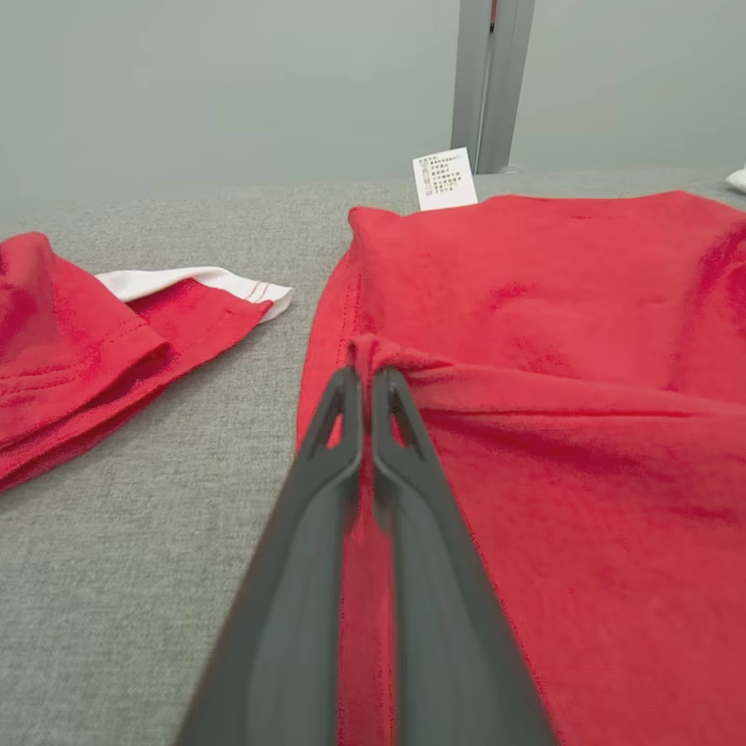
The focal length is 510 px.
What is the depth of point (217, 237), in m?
0.261
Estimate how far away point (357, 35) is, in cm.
51.6
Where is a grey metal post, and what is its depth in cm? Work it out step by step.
Pixel: (497, 86)
Edge pixels: (454, 82), (521, 88)
Span in the image = √((521 - 454)² + (88 - 82)²) = 67 px
True span ≈ 7.3 cm
Distance from the camera = focal length · true span / span in the image = 510 · 7.3 / 67 = 55.6 cm
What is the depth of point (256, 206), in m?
0.292
